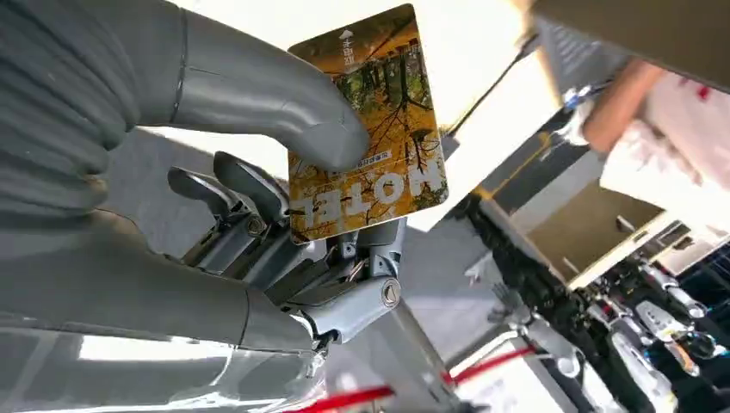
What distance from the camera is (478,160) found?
573 millimetres

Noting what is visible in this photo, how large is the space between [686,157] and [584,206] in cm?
207.7

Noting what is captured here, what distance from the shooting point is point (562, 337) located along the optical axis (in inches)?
63.04

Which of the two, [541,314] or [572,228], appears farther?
[572,228]

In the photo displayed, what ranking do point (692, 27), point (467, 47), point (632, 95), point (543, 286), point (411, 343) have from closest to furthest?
point (692, 27)
point (467, 47)
point (632, 95)
point (411, 343)
point (543, 286)

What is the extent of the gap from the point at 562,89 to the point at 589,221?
226.6cm

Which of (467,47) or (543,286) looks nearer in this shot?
(467,47)

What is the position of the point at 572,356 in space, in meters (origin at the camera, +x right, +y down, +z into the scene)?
(0.856, 0.609, 1.524)

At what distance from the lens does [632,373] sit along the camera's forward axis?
1.532 meters

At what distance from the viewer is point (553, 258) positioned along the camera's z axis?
243.7cm

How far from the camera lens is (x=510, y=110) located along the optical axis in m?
0.519

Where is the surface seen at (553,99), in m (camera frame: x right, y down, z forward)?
(0.278, -0.163, 0.549)

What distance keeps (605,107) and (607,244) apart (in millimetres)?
1941

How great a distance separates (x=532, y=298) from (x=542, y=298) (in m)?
0.048

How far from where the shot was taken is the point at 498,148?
577 millimetres

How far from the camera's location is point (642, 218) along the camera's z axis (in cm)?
222.4

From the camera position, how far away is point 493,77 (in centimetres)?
45.2
